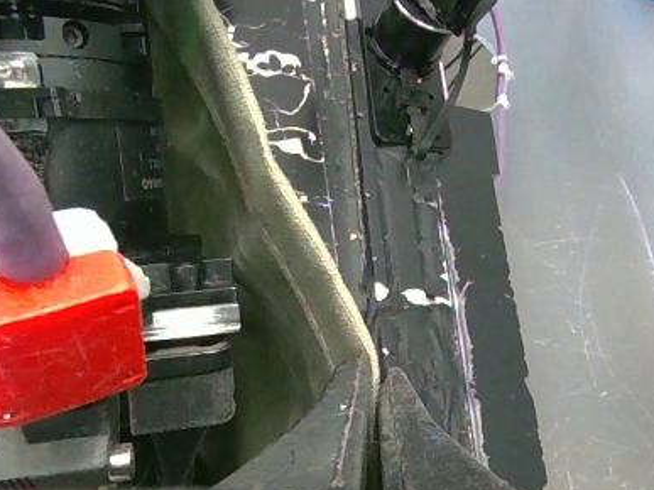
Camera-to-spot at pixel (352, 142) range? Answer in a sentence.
The distance from the camera to the spot at pixel (352, 142) is 54.2cm.
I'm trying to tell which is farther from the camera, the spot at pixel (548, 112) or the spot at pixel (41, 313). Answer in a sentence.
Of the spot at pixel (548, 112) and the spot at pixel (41, 313), the more distant from the viewpoint is the spot at pixel (548, 112).
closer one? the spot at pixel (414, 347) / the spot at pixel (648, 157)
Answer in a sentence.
When the spot at pixel (414, 347) and the spot at pixel (648, 157) are compared by distance to the camera, the closer is the spot at pixel (414, 347).
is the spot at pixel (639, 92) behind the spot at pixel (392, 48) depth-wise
yep
